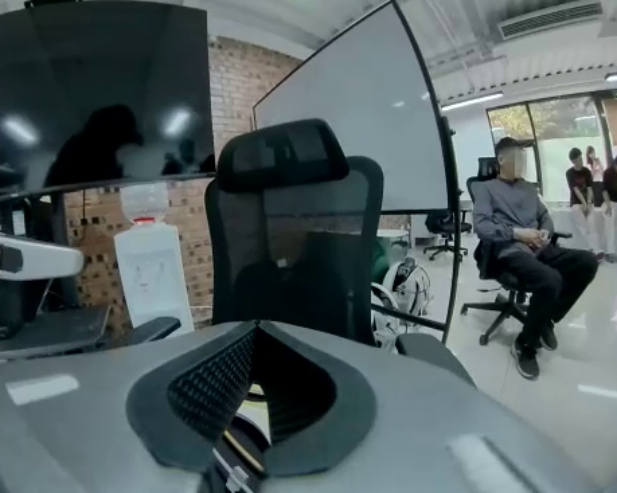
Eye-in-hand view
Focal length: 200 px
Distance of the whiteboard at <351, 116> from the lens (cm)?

76

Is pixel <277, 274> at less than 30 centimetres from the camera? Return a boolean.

false

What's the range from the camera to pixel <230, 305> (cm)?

52

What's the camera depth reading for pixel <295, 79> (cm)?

92

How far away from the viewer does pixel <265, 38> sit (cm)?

132

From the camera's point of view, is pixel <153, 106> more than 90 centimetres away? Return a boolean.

false

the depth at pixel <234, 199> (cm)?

51

